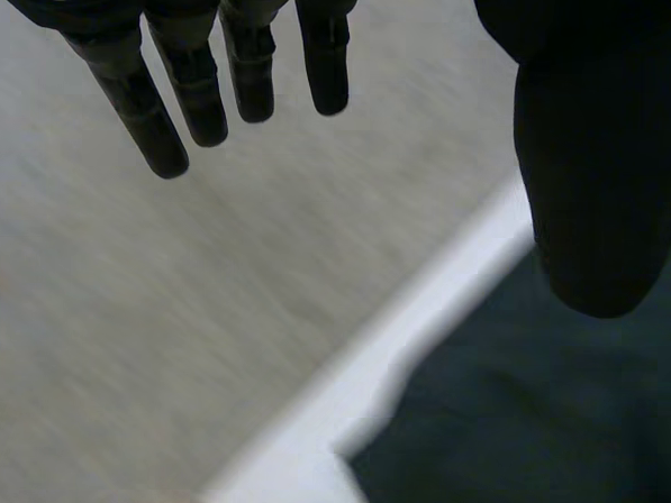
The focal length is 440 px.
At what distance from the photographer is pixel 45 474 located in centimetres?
53.7

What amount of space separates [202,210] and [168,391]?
259mm

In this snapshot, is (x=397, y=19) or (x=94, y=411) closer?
(x=94, y=411)

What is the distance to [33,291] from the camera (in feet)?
1.811

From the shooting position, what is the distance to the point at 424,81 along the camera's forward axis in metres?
0.819

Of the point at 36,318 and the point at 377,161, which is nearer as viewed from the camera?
the point at 36,318

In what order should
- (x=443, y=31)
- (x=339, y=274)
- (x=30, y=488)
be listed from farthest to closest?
(x=443, y=31), (x=339, y=274), (x=30, y=488)

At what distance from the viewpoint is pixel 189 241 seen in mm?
632

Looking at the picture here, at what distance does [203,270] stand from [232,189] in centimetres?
12.8

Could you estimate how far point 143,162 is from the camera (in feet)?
2.031

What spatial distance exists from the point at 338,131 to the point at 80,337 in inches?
19.34

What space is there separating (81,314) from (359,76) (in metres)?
0.570

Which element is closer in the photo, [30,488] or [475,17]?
[30,488]

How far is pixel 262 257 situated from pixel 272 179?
0.124m

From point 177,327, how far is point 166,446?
0.162m

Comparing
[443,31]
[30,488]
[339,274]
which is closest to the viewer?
[30,488]

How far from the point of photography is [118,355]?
0.582 metres

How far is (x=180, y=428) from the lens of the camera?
1.975 ft

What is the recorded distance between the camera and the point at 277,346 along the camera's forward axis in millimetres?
666

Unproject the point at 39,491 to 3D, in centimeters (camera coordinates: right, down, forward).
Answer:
(-36.5, 29.6, 53.3)

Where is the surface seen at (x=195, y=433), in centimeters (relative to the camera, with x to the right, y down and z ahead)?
(-19.6, 25.5, 60.8)

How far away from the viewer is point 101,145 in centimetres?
60.0

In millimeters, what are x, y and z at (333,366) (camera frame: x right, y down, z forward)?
(-4, 183, 697)
